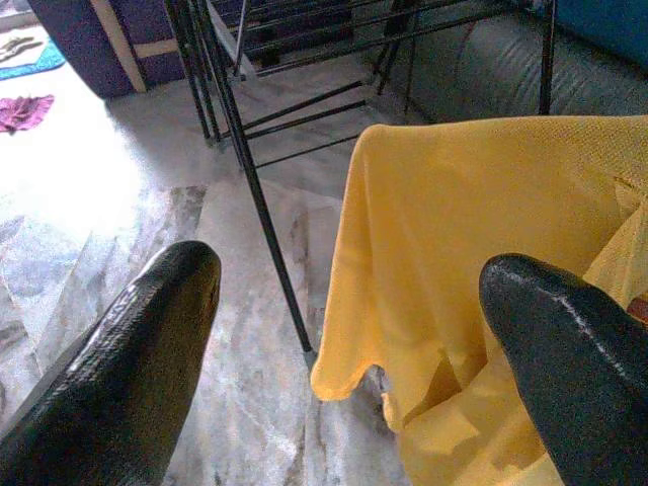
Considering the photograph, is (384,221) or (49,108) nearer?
(384,221)

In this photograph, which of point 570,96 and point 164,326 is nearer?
point 164,326

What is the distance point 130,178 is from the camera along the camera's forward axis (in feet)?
3.835

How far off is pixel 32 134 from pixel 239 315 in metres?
1.029

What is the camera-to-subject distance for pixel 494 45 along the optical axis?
0.842m

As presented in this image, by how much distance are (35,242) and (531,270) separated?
1235 millimetres

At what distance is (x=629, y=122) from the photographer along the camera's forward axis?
17.8cm

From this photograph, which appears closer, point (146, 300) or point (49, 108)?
point (146, 300)

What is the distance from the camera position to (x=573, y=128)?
0.191 meters

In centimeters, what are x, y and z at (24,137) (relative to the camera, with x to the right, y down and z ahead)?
(-97.5, -33.2, 132.8)

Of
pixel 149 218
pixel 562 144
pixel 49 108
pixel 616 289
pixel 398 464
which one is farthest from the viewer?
pixel 49 108

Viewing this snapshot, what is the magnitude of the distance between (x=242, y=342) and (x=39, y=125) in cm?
111.4

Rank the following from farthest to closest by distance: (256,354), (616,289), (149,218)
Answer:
1. (149,218)
2. (256,354)
3. (616,289)

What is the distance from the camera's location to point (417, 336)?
325 mm

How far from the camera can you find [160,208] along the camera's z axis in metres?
1.087

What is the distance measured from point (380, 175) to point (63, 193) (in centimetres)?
118.1

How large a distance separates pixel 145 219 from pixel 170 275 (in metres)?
1.084

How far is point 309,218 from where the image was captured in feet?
3.377

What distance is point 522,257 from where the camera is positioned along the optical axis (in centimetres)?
9.2

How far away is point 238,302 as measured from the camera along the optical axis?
893 mm

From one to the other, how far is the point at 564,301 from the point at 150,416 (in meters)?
0.071

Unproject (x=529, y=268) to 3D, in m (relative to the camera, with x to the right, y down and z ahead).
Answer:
(0.041, 0.006, 0.085)

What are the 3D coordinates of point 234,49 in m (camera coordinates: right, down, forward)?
(-0.134, -0.276, 0.595)
